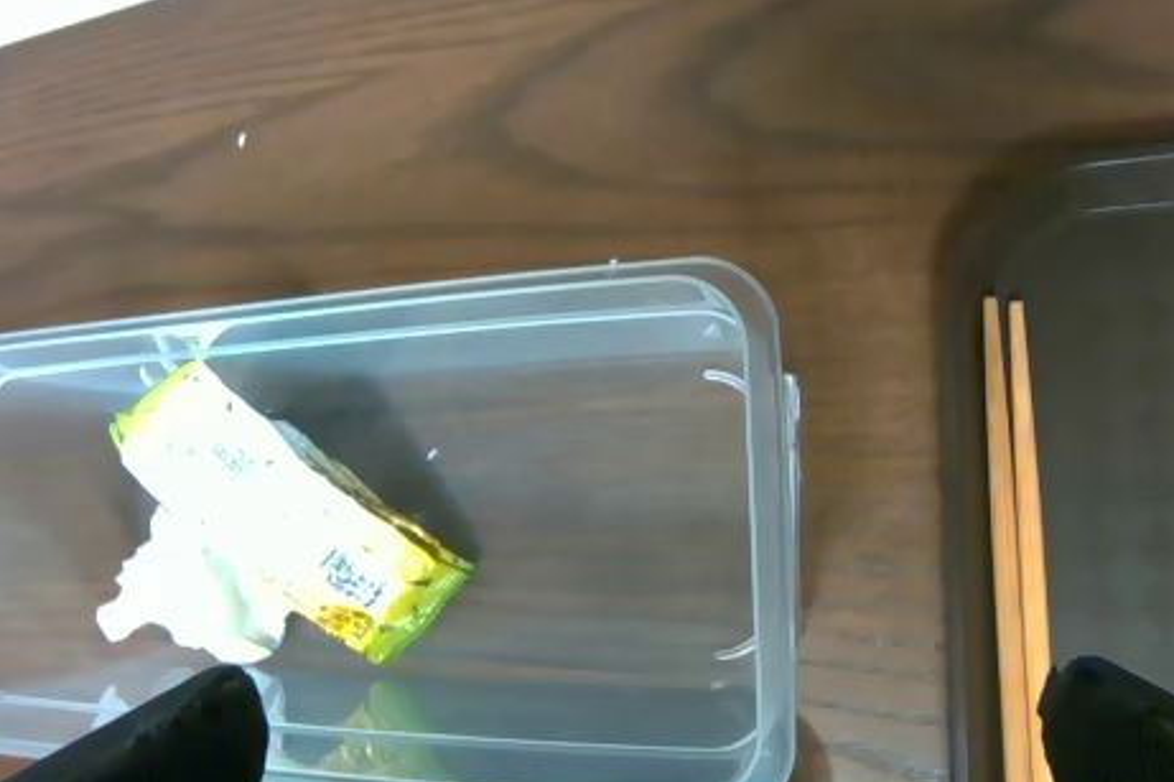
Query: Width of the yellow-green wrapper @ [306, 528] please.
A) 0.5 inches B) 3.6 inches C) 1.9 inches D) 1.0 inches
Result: C
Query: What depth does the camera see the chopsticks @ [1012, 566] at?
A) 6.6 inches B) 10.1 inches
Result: B
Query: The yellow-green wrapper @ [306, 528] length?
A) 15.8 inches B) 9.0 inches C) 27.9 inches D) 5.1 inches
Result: D
